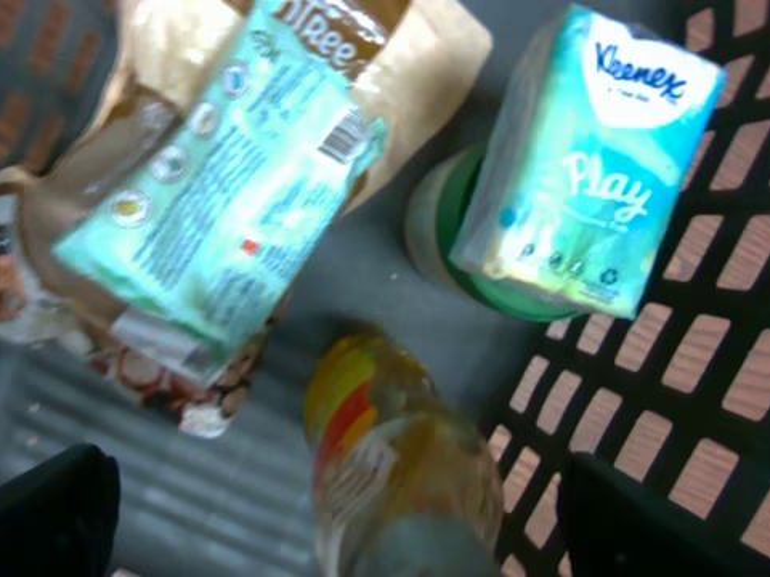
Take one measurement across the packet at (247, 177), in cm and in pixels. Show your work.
Actual size ≈ 12.0 cm
Edges: (140, 308), (337, 70)
Size in pixels = √((337 - 140)² + (308 - 70)²) = 309 px
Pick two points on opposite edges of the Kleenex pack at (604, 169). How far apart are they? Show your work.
Actual size ≈ 5.3 cm
Edges: (494, 127), (676, 196)
Size in pixels = √((676 - 494)² + (196 - 127)²) = 195 px
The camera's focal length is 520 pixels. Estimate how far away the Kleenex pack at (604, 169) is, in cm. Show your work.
Distance = focal length · actual size / size in pixels = 520 · 5.3 / 195 = 14.1 cm
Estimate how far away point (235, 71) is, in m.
0.179
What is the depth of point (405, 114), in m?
0.232
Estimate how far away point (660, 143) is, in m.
0.138
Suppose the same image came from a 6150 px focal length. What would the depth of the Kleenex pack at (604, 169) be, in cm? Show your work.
Distance = focal length · actual size / size in pixels = 6150 · 5.3 / 195 = 167.2 cm
